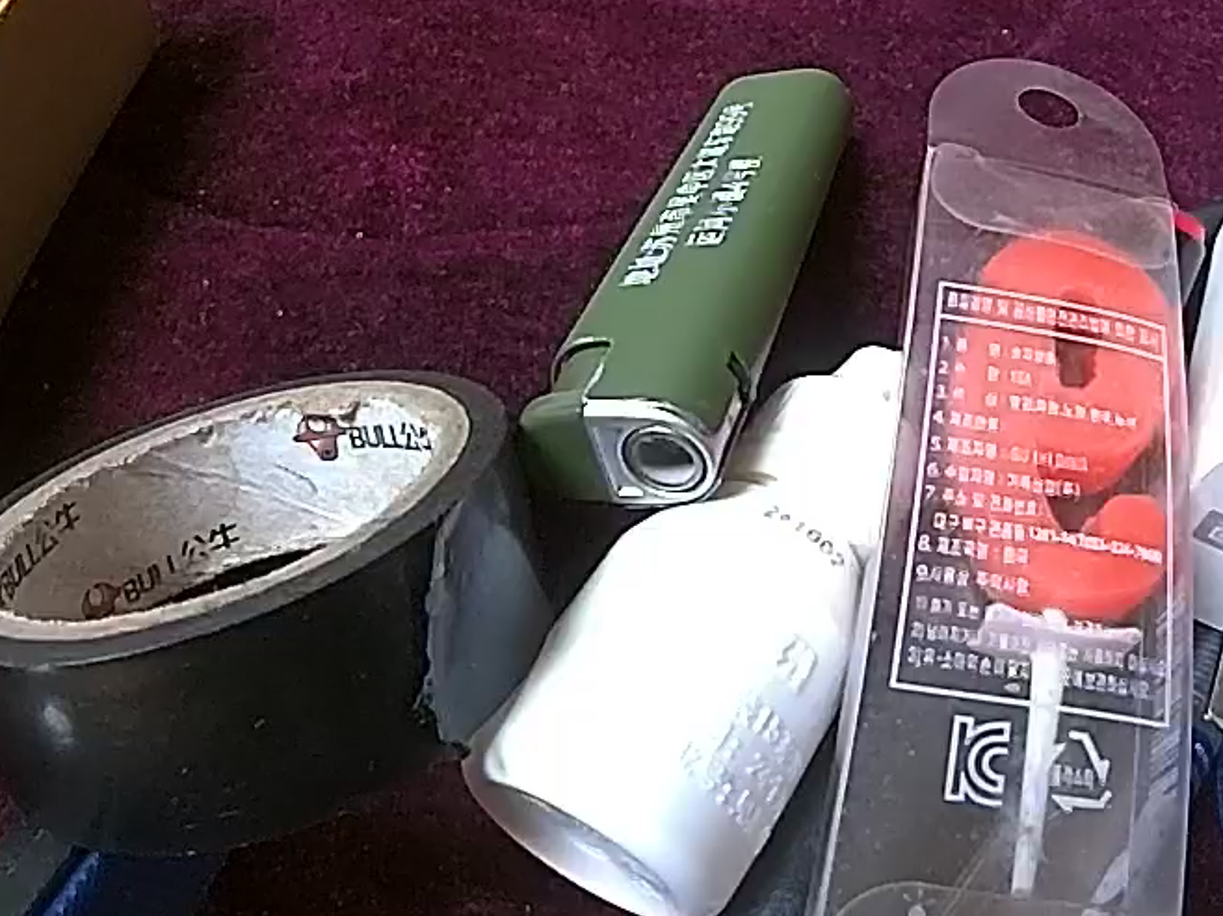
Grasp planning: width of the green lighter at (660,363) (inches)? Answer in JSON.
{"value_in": 0.7}

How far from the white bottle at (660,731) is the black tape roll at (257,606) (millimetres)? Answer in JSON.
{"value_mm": 32}

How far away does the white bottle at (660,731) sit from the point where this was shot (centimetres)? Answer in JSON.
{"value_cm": 8.5}

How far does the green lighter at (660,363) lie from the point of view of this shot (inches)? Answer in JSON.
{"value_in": 4.3}

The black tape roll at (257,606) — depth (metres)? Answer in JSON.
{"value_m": 0.072}

